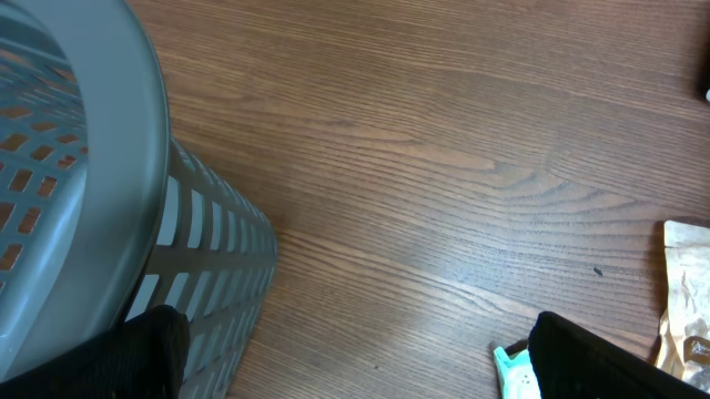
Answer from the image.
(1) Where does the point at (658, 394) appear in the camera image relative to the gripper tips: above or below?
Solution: Below
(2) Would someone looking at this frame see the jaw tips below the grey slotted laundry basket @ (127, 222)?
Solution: Yes
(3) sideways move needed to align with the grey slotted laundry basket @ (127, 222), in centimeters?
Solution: Left by 5.2 centimeters
